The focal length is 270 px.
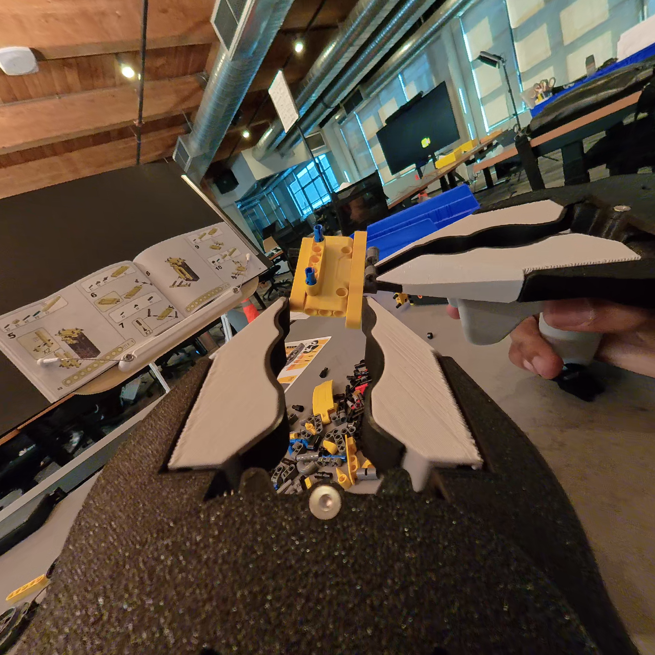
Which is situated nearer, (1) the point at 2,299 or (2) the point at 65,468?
(1) the point at 2,299

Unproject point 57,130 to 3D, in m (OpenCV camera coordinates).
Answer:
(-3.166, -2.303, 3.218)

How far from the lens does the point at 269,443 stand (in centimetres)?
6.9

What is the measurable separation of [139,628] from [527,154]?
175.4 centimetres

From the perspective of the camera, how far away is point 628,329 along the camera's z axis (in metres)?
0.124

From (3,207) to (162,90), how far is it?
494.4 centimetres

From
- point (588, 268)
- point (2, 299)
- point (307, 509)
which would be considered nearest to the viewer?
point (307, 509)

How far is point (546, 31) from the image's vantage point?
4.714 m

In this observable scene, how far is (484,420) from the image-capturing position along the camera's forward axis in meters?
0.072

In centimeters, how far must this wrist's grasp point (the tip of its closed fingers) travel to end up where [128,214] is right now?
48.5

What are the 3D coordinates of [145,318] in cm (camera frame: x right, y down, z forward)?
(-26.8, -1.3, 40.6)

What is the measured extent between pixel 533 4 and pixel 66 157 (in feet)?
26.139

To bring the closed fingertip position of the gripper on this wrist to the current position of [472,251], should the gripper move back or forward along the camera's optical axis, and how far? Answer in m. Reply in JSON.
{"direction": "back", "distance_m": 0.023}

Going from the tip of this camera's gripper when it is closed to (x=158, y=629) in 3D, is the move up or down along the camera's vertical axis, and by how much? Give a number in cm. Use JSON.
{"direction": "down", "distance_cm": 5.6}

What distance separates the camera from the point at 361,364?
34.4 cm

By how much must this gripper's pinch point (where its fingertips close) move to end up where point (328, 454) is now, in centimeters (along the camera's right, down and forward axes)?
(0.0, 12.9, 9.5)

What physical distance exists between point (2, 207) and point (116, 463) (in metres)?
0.554

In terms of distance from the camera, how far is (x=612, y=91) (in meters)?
1.015

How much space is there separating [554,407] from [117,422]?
4174 mm

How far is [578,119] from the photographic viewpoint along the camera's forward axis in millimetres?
1094

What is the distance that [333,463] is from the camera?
0.233m

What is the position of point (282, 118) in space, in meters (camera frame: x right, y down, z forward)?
(-0.369, -1.704, 2.245)

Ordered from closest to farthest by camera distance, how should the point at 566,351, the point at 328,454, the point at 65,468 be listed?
the point at 566,351 < the point at 328,454 < the point at 65,468

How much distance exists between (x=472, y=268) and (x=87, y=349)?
458mm

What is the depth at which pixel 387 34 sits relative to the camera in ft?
14.545

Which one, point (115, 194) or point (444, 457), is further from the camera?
point (115, 194)

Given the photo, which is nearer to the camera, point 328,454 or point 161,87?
point 328,454
